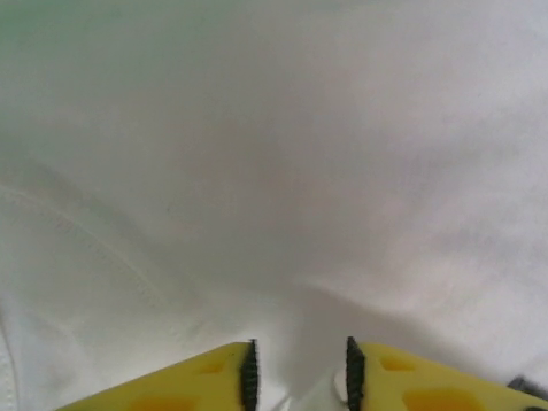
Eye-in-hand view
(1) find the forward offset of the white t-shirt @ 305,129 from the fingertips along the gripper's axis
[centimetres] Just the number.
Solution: 3.9
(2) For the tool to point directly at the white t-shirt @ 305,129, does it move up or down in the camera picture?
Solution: up
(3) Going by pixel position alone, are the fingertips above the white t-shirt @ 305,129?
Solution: no
